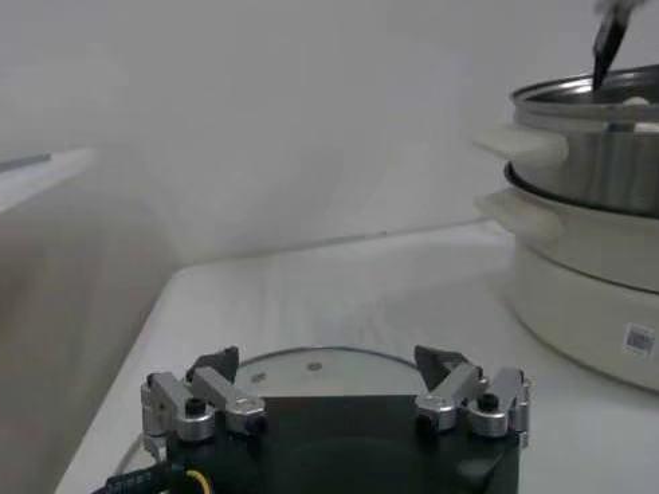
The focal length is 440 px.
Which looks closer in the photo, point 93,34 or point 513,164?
point 513,164

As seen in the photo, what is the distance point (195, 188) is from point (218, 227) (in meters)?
0.070

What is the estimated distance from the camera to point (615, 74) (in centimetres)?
49.1

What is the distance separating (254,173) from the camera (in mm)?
663

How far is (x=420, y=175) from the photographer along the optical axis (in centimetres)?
69.5

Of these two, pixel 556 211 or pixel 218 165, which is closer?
pixel 556 211

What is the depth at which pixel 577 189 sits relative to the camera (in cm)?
33.6

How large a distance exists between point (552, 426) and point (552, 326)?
9.2cm

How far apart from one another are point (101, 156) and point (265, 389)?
1.462 feet

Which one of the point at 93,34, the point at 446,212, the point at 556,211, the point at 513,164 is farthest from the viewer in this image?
the point at 446,212

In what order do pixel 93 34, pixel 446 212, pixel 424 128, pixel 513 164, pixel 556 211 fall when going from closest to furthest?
pixel 556 211 < pixel 513 164 < pixel 93 34 < pixel 424 128 < pixel 446 212

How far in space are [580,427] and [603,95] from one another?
1.151 ft

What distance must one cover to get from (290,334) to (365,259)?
0.667 ft

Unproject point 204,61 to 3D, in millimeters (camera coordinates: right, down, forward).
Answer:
(-171, -254, 595)

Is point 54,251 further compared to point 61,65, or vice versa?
point 54,251

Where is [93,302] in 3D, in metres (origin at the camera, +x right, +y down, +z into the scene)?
(-0.394, 0.093, 0.711)

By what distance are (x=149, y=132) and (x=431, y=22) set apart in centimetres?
42.4

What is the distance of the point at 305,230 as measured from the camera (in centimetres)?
70.7

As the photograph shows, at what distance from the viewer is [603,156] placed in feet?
1.017

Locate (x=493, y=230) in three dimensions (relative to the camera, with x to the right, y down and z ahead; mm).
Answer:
(251, -26, 693)

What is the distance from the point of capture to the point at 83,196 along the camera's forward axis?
0.643 meters

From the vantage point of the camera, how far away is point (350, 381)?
1.298 feet

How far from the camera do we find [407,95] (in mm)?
648
